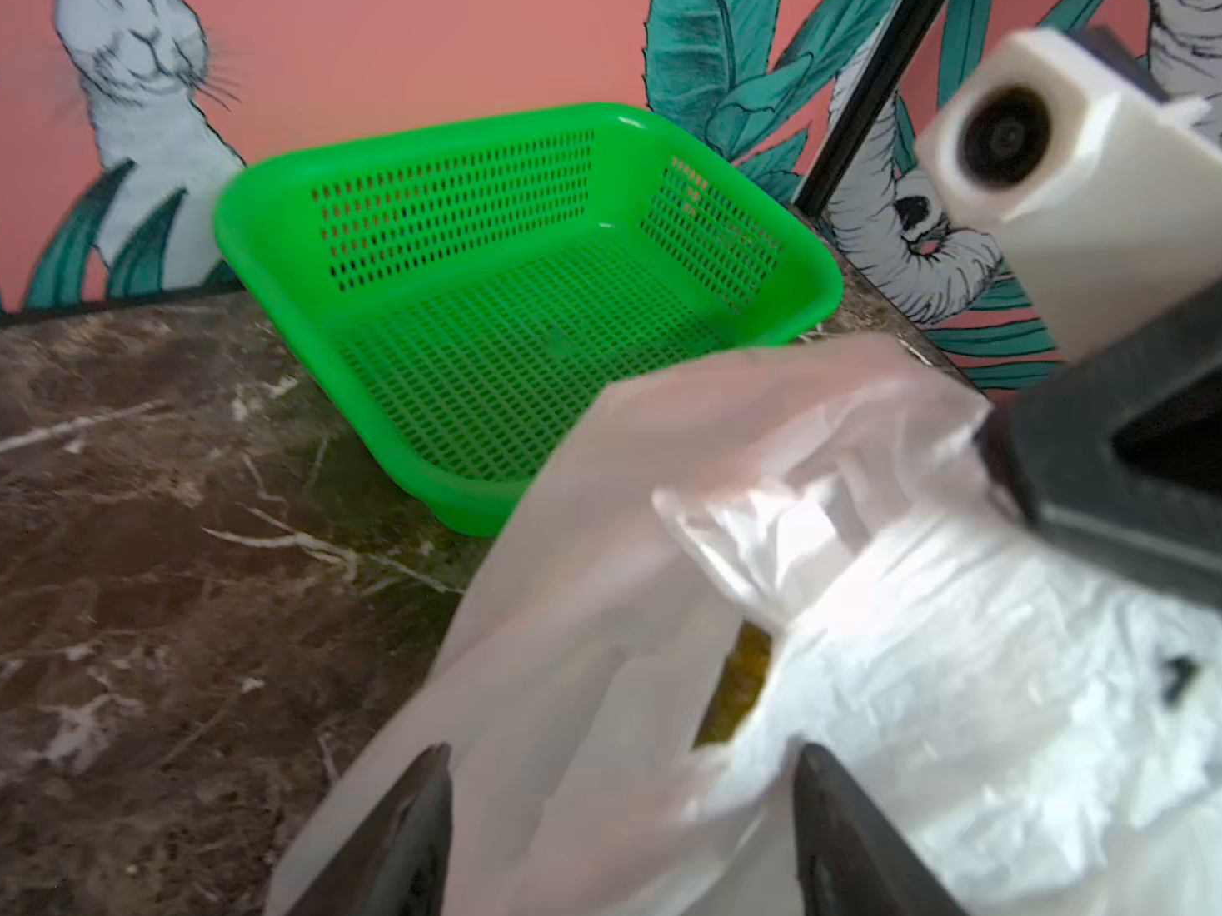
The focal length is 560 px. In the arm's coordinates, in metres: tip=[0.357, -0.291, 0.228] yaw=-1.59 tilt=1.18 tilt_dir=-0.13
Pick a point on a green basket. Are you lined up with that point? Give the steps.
Green basket: at (475, 268)
Going straight down, the gripper lands at: (495, 886)
Gap right in the picture ≈ -0.068 m
Gap up in the picture ≈ 0.383 m
Picture right, in the arm's axes = (cos(yaw), sin(yaw)) = (cos(-1.59), sin(-1.59)) = (-0.019, -1.000)
Picture up, in the arm's axes = (-sin(yaw), cos(yaw)) = (1.000, -0.019)
Move = gap right × picture right + gap up × picture up = -0.068 × (-0.019, -1.000) + 0.383 × (1.000, -0.019) = (0.384, 0.061) m
Goal = tip + move = (0.357, -0.291) + (0.384, 0.061) = (0.741, -0.230) m
Distance to move = √(0.384² + 0.061²) = 0.389 m
Lined up (within 0.02 m)? 0.389 ≥ 0.02, so no
